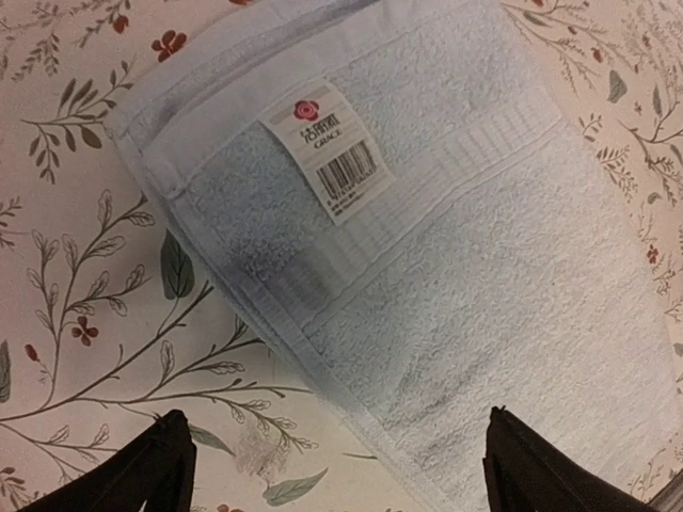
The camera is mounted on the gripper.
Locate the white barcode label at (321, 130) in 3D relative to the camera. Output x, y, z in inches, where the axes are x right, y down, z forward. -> (-0.3, -1.9, 5.5)
